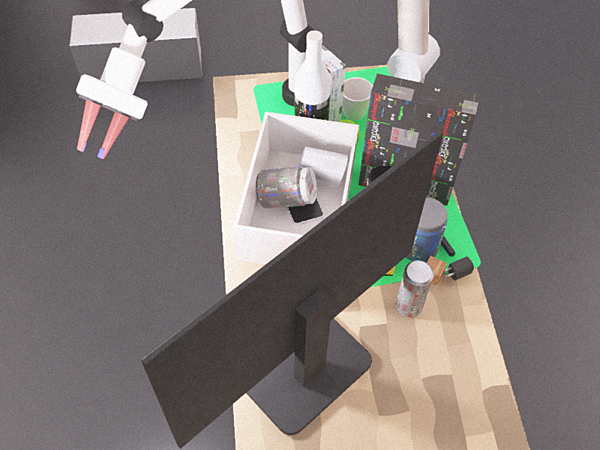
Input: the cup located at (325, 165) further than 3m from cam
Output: No.
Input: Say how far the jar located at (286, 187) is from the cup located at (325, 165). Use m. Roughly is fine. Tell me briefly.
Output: approx 0.1m
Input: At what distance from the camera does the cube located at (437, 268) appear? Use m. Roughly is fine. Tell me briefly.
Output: 1.4m or so.
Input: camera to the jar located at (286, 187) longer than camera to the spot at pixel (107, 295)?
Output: No.
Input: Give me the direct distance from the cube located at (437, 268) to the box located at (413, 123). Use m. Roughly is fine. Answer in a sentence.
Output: That's roughly 0.3m.
